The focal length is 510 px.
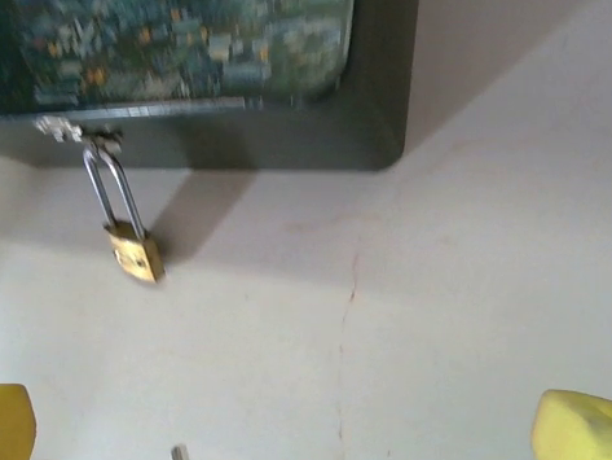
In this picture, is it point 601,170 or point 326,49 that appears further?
point 601,170

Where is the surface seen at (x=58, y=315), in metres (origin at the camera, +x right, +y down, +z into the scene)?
(-0.142, 0.049, 0.282)

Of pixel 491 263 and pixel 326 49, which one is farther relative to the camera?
pixel 491 263

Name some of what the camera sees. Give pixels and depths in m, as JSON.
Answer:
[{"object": "clasp", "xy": [60, 126], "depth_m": 0.194}]

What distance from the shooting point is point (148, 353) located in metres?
0.255

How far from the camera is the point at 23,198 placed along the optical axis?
30.9 centimetres

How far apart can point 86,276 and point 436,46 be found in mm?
217

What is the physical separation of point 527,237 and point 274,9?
0.408 ft

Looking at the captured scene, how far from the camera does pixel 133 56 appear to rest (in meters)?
0.175

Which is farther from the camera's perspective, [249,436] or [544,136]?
[249,436]

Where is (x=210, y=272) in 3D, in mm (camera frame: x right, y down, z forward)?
(-47, 21, 248)

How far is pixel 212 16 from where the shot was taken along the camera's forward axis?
164mm

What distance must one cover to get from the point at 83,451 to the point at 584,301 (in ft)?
0.811

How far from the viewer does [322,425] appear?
8.47 inches

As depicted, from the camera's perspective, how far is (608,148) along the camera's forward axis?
0.629 feet

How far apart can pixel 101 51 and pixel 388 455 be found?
19.1 cm

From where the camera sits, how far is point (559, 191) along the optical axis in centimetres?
19.6

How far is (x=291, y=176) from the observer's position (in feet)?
0.787
